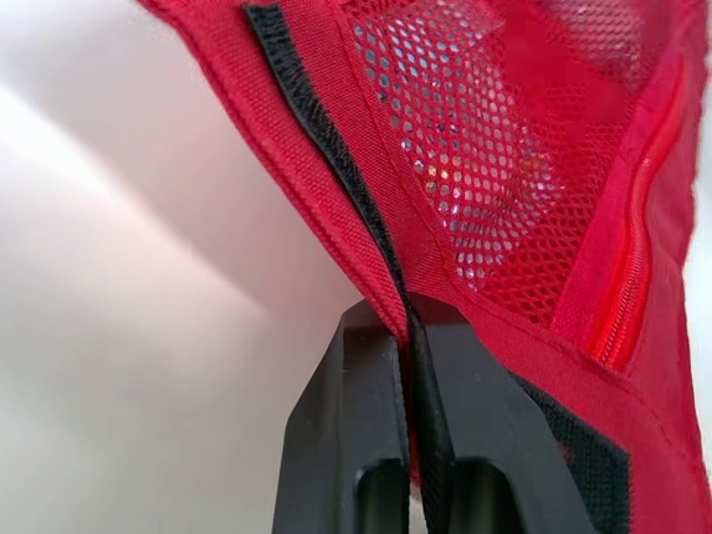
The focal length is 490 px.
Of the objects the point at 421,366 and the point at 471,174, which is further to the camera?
the point at 471,174

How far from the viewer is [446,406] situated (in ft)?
0.206

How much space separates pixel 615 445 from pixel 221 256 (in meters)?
0.093

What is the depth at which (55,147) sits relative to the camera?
10.0cm

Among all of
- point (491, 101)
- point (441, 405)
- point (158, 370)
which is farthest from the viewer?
point (491, 101)

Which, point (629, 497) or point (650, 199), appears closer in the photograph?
point (629, 497)

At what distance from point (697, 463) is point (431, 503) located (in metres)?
0.097

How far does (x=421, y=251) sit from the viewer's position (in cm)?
10.3

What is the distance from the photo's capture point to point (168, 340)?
0.097 meters

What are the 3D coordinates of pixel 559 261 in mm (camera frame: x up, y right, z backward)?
(1, 52, -124)

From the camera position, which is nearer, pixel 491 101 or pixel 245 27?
pixel 245 27

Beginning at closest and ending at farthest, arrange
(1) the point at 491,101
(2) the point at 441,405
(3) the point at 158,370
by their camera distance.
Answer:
1. (2) the point at 441,405
2. (3) the point at 158,370
3. (1) the point at 491,101

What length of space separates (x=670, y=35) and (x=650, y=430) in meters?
0.160

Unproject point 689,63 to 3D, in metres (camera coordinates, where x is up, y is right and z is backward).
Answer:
(0.081, 0.132, -0.193)

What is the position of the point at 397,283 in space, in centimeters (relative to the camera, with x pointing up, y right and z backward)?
(-0.3, 0.7, -8.0)

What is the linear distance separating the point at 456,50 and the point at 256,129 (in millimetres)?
82

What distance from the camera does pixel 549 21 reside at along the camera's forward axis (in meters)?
0.163

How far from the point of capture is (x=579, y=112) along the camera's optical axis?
15.2cm

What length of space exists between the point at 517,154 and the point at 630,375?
0.206ft

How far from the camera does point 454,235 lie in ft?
0.367

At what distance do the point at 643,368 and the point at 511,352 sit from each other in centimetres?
4.3

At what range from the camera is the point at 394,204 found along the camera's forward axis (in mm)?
97

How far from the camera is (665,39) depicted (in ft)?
0.616
